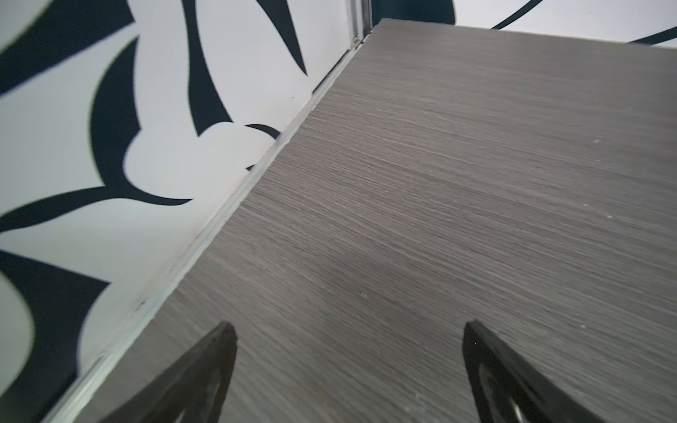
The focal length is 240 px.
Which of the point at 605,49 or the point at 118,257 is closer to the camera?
the point at 118,257

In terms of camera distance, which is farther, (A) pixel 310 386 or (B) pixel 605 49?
(B) pixel 605 49

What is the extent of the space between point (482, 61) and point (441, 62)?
0.048 metres

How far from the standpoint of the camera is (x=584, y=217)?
17.6cm

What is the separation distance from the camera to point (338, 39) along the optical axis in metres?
0.393

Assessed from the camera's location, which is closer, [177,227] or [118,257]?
[118,257]

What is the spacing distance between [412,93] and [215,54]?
0.218 metres

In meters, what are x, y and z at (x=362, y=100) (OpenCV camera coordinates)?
(0.022, -0.119, 0.293)

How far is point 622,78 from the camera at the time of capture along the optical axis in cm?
24.9

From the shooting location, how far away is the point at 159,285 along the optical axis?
9.47 inches

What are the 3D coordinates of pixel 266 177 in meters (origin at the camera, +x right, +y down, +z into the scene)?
(-0.082, -0.027, 0.251)

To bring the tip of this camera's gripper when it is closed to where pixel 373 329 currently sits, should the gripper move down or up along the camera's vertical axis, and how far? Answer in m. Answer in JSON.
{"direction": "down", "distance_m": 0.028}

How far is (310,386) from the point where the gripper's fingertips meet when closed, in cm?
7.8

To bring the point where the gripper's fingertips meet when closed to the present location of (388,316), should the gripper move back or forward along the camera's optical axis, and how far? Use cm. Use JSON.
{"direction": "forward", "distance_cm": 6.6}

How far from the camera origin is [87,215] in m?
0.182

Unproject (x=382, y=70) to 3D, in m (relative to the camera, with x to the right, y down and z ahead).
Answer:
(0.051, -0.169, 0.321)

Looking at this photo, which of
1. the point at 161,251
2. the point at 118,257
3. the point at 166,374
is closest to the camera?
the point at 166,374

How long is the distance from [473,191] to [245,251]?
201mm

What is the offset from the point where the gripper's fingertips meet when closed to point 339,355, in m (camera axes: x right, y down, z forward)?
(-0.002, 0.040, 0.058)

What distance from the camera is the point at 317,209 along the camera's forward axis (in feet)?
0.713

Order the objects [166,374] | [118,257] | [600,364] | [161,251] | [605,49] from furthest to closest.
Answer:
[605,49] → [161,251] → [118,257] → [600,364] → [166,374]

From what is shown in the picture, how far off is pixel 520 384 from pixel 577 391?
112 millimetres

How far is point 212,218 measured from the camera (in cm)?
27.8

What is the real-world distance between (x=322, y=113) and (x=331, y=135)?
0.042 m

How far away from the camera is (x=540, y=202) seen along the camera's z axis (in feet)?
0.614

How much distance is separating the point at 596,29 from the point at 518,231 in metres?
0.343

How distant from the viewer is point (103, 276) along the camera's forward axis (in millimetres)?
200
